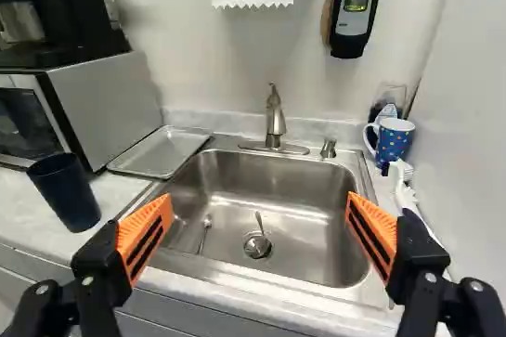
Operator: Whats the length of the dark cup @ (65, 192)
Robot: 18.3 cm
Operator: What distance is the tray @ (161, 150) from the camera at?
Robot: 81.3 cm
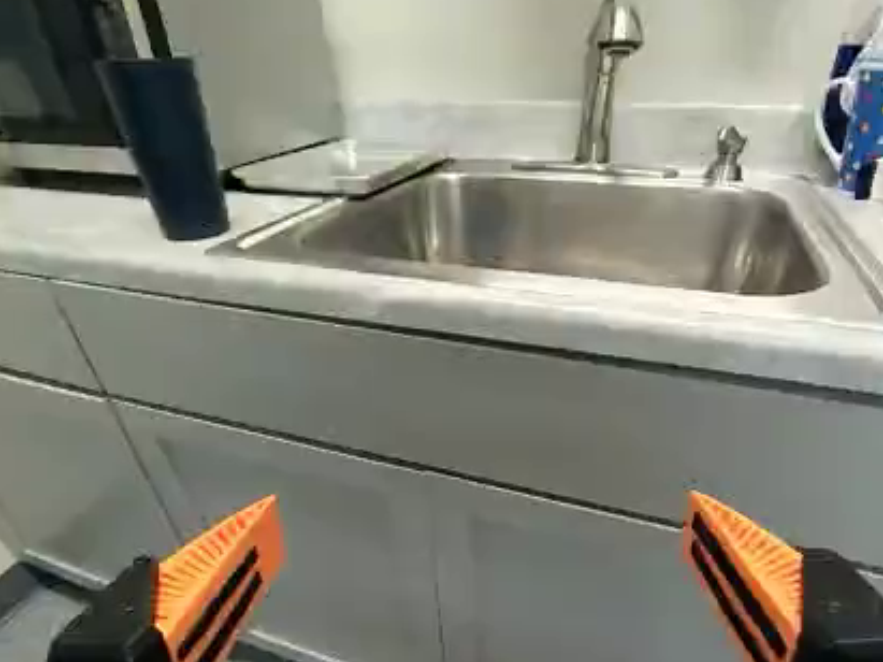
Operator: What distance is the sink @ (632, 246) from the camera at?
Robot: 79.3 cm
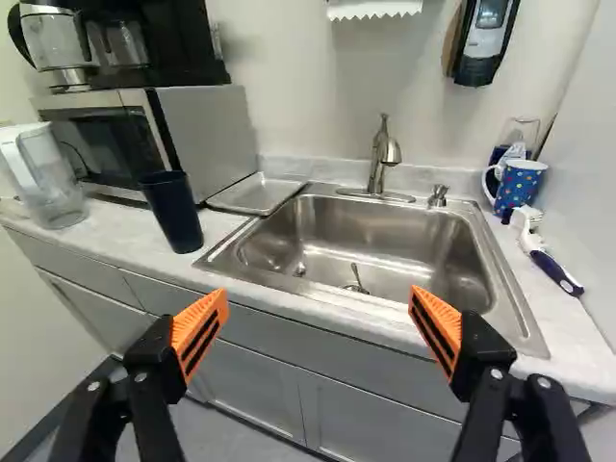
Operator: What distance is the sink @ (385, 240) from the camera at?
Robot: 77.5 cm
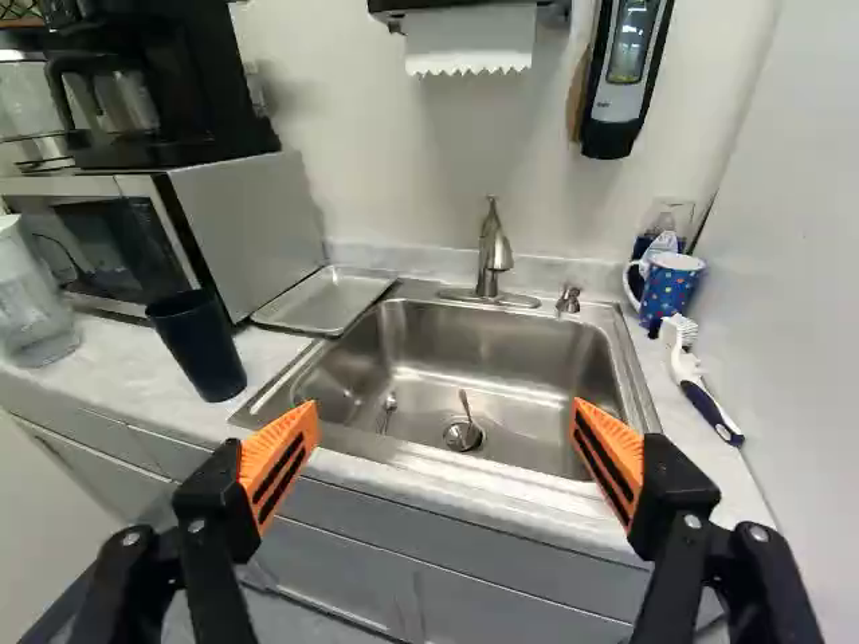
Operator: What distance is the spoon @ (466, 407) from the camera at?
Robot: 78.4 cm
